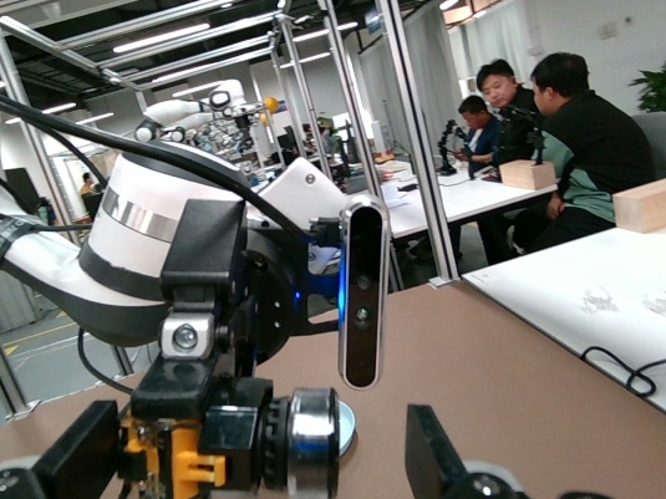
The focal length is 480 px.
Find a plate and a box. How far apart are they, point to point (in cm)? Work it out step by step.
Plate: pixel (349, 413), depth ≈ 79.4 cm
Box: pixel (661, 204), depth ≈ 120.5 cm
Gap in the image plane ≈ 91.3 cm
Depth gap = 120.5 − 79.4 = 41.1 cm
Total distance = √(gap in the image plane² + depth gap²) = √(91.3² + 41.1²) = 100.1 cm
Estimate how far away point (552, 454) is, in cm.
61.6
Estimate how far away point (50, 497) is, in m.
0.110
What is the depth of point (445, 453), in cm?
11.7
